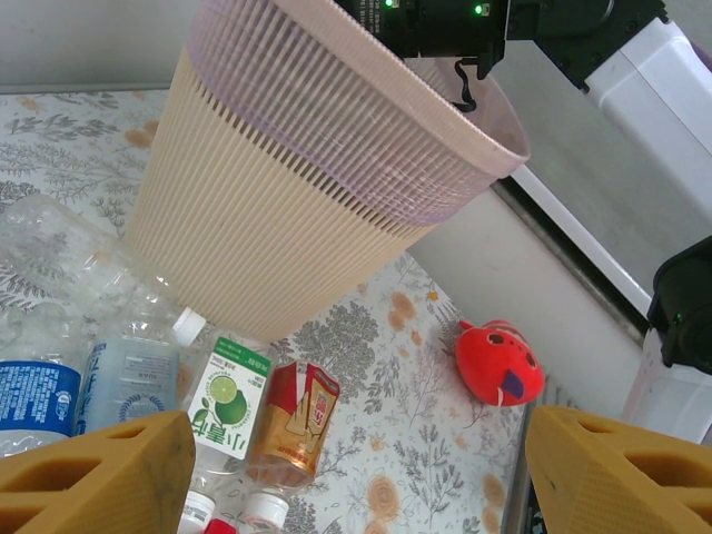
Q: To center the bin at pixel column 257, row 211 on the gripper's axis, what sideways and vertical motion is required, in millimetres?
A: Left by 70 millimetres and down by 25 millimetres
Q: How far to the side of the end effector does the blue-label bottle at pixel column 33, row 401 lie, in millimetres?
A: Left by 189 millimetres
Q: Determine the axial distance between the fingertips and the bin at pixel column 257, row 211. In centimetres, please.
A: 22.6 centimetres
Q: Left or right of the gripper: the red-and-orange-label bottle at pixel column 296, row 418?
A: Left
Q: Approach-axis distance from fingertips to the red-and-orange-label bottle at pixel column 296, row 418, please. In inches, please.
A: 7.8 inches
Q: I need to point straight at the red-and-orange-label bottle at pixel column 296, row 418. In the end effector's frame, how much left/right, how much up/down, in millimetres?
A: Left by 48 millimetres and down by 191 millimetres
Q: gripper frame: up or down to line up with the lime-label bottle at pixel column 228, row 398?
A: Down
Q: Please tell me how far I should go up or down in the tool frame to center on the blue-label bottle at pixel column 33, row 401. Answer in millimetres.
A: Down by 108 millimetres
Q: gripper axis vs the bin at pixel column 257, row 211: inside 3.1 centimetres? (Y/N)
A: N
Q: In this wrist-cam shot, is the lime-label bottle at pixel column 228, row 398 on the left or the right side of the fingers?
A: Left
